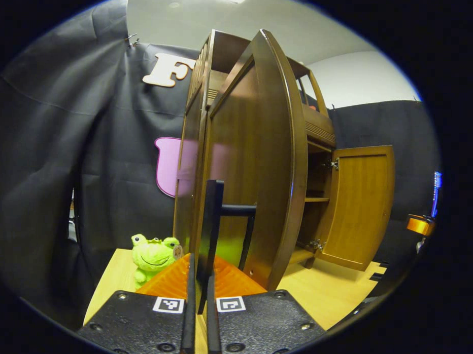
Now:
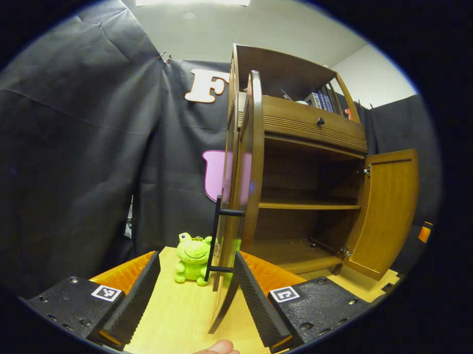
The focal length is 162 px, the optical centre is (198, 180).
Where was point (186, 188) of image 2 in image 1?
[135, 180]
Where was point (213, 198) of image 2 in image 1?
[167, 192]
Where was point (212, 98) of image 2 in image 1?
[173, 82]
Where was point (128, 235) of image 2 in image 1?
[73, 237]
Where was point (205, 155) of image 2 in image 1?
[158, 142]
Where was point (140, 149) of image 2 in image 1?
[84, 132]
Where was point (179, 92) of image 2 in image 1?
[137, 74]
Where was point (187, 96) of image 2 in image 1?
[145, 78]
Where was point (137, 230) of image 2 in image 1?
[82, 232]
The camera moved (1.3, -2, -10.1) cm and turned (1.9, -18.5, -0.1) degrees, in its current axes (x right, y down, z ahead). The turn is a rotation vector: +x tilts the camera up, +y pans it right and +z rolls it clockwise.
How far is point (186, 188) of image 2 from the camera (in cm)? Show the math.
Same point in image 1: (135, 180)
Lens distortion: small
Corrected for the turn = (135, 180) rotated by (-1.9, 18.5, 0.1) degrees = (190, 185)
Disparity in x = 190 - 186 = 4 px, too small to triangulate
Depth ≈ 84.6 cm
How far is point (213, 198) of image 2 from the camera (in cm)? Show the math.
Same point in image 1: (167, 192)
Lens distortion: small
Corrected for the turn = (167, 192) rotated by (-1.9, 18.5, 0.1) degrees = (220, 197)
Disparity in x = 220 - 213 = 7 px, too small to triangulate
Depth ≈ 82.9 cm
